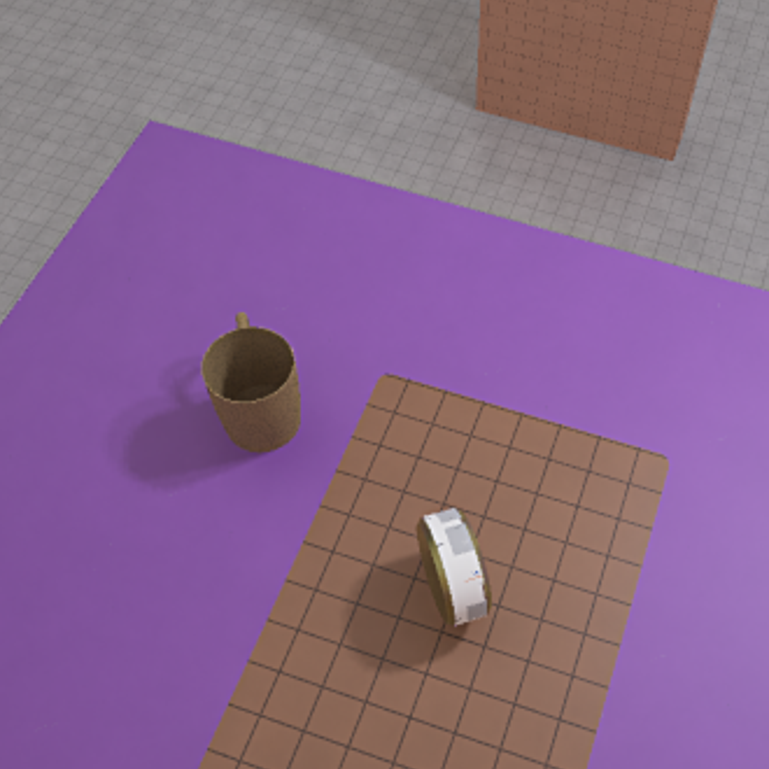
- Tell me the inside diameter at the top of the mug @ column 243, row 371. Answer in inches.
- 2.8 in.
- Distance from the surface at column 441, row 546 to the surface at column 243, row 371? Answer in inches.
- 10.3 in.
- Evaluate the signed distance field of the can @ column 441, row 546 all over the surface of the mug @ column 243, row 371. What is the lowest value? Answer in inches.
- 5.8 in.
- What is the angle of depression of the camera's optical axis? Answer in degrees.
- 56 degrees.
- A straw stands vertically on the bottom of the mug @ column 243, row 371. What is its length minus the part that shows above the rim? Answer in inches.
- 3.1 in.
